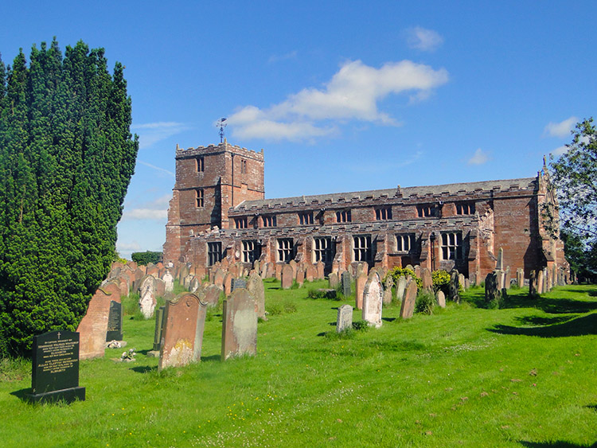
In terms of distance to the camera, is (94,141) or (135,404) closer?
(135,404)

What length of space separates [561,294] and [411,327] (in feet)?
45.2

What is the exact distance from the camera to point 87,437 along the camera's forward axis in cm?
654

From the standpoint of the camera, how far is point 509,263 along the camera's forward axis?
34562 mm

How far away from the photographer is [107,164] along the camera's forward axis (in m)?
11.1

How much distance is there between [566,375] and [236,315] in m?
6.32

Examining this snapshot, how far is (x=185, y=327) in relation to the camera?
32.6 ft

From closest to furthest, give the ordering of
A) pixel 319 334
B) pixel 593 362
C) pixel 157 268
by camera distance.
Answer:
pixel 593 362 → pixel 319 334 → pixel 157 268

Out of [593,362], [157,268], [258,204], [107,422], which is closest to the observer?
[107,422]

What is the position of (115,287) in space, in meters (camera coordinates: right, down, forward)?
(-4.95, 1.72, 13.45)

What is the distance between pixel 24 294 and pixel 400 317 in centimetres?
1021

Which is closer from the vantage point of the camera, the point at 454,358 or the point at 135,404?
the point at 135,404

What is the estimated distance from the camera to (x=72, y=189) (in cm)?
1030

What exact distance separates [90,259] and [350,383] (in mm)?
5860

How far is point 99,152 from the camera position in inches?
431

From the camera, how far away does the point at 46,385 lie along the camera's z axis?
25.8 feet

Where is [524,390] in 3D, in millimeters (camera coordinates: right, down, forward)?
(3584, 2642, 7914)

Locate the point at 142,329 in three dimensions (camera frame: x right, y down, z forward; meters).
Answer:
(-4.74, 3.23, 15.19)

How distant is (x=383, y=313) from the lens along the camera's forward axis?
55.9 feet

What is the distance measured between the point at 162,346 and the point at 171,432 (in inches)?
118

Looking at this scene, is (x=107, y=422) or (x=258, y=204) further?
(x=258, y=204)

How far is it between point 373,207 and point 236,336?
30.2 meters

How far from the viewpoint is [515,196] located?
115 feet
